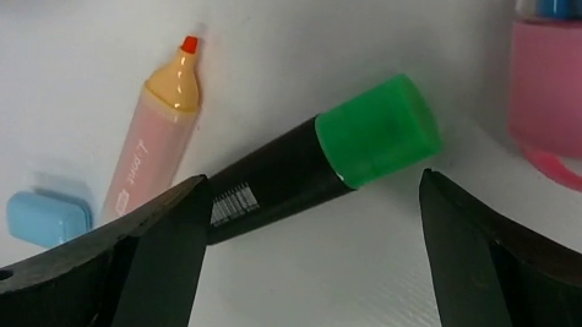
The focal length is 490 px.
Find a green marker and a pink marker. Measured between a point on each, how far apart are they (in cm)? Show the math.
Green marker: pixel (380, 132), depth: about 14.2 cm
Pink marker: pixel (170, 102), depth: about 17.6 cm
Difference across the image: about 7.4 cm
Depth difference = 17.6 - 14.2 = 3.4 cm
Total distance = sqrt(difference across the image^2 + depth difference^2) = sqrt(7.4^2 + 3.4^2) = 8.1 cm
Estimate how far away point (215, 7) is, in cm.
17.2
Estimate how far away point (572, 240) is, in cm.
14.0
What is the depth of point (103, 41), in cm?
19.9
